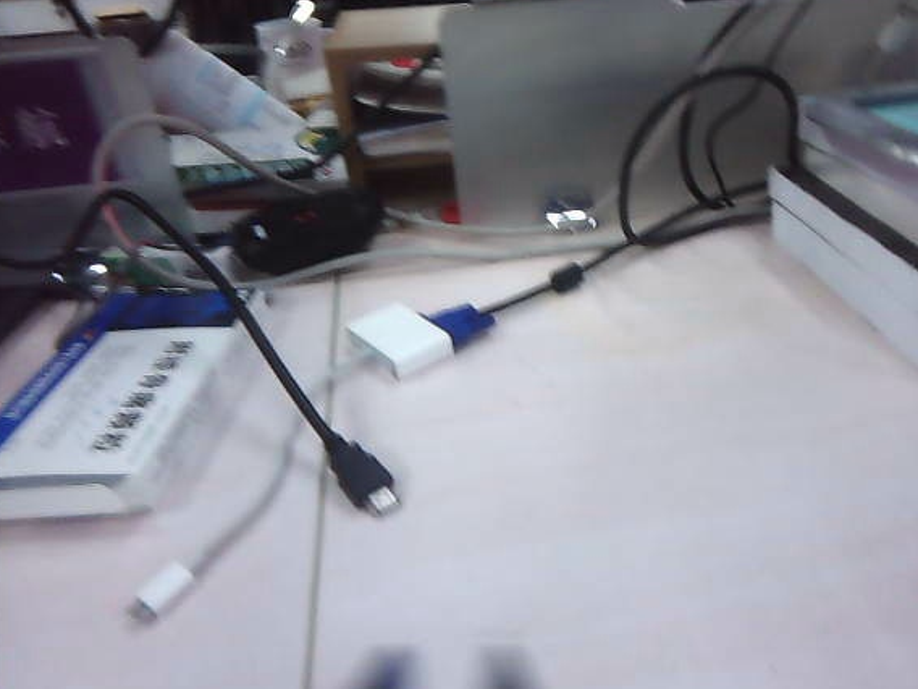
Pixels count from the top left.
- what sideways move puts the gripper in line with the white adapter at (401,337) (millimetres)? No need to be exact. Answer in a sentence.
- That's 64 mm to the left.
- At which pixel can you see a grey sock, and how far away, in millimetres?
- I don't see a grey sock.
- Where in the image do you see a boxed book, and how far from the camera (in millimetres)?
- (110,414), 368 mm
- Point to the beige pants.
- The camera can't see the beige pants from here.
